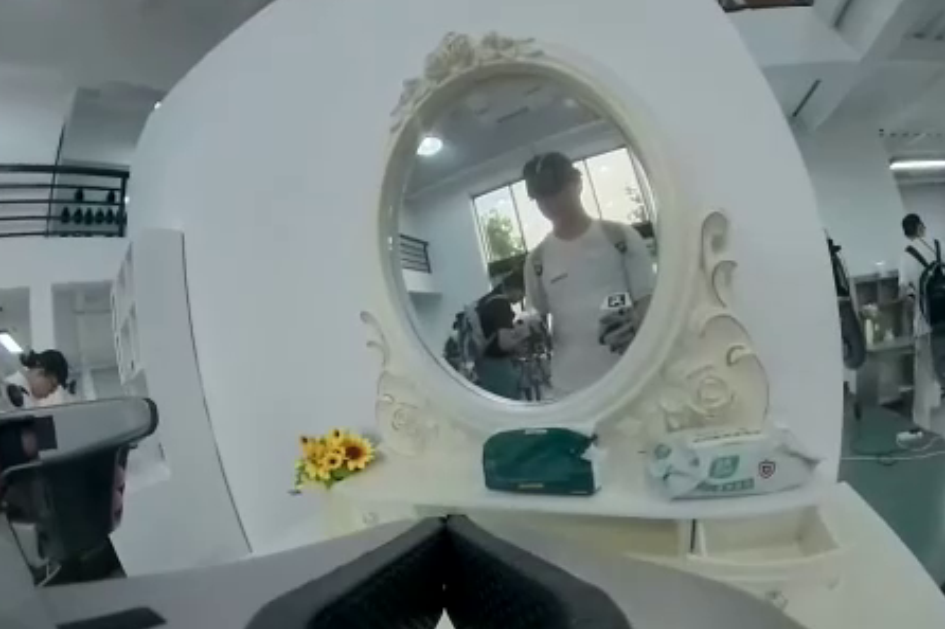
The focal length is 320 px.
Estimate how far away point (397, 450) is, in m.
0.63
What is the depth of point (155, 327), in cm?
116.4
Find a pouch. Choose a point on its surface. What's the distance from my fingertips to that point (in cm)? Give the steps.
Where the fingertips would meet: pixel (426, 512), depth: about 10.7 cm
Pouch: pixel (539, 458), depth: about 40.4 cm
Ahead = object depth - fingertip depth = 40.4 - 10.7 = 29.7 cm
Right of the fingertips: about 13.0 cm
Down from the fingertips: about 7.5 cm
Total distance = sqrt(ahead^2 + right^2 + down^2) = sqrt(29.7^2 + 13.0^2 + 7.5^2) = 33.3 cm
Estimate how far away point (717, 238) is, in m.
0.32
